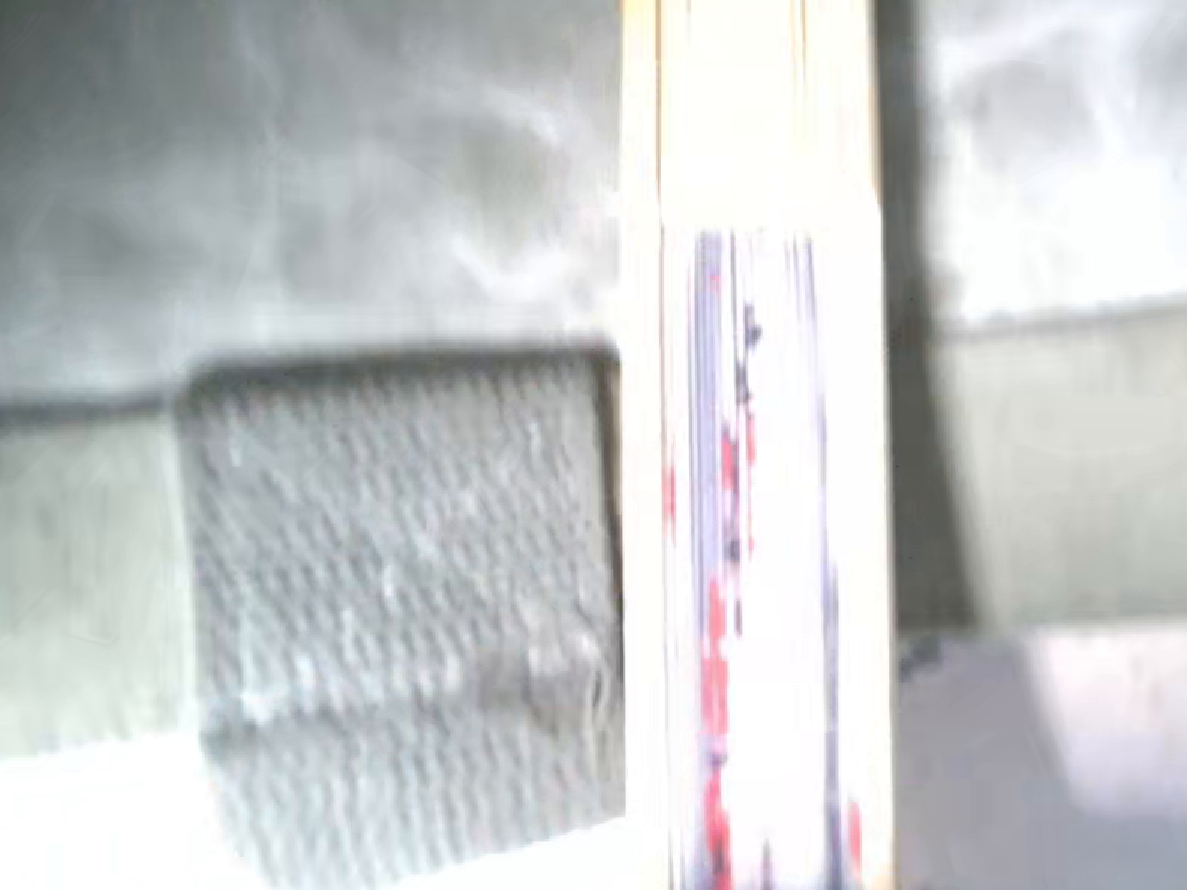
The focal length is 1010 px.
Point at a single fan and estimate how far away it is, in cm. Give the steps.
Position in the image: (750, 216)
Edges: (616, 338), (884, 333)
Size in the image = √((884 − 616)² + (338 − 333)²) = 268 px
Real size ≈ 2.3 cm
Distance = focal length × real size ÷ size in the image = 1010 × 2.3 ÷ 268 = 8.7 cm
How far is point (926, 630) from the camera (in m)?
0.11
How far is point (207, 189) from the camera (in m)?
0.10
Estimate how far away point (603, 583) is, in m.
0.11
